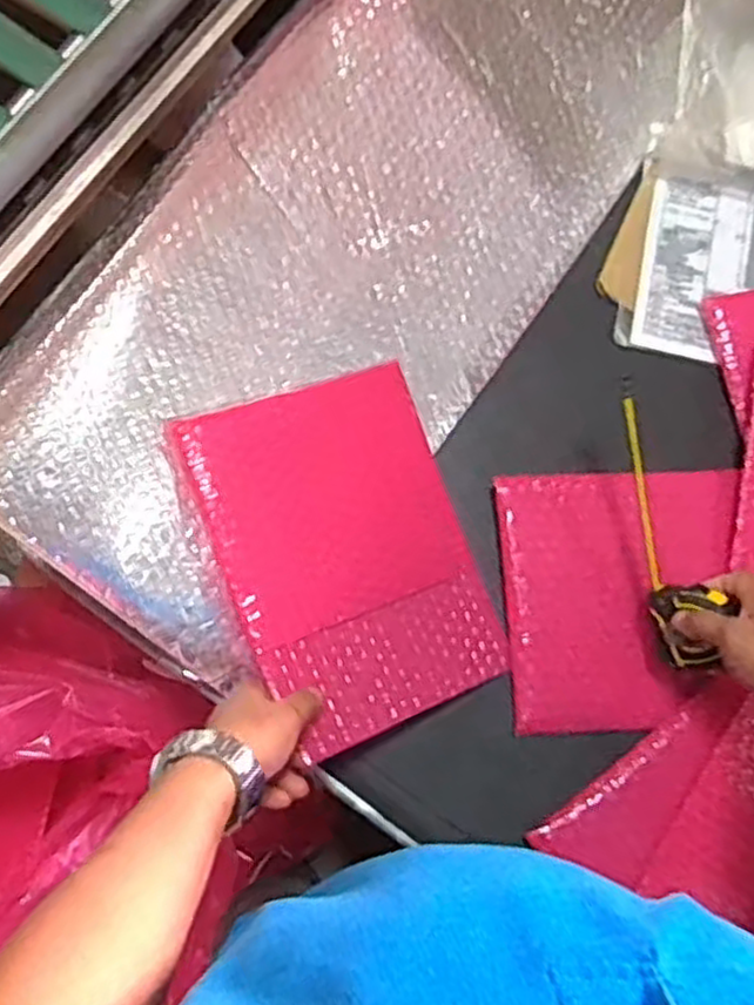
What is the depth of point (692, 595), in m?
0.60
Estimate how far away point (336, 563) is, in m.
0.65
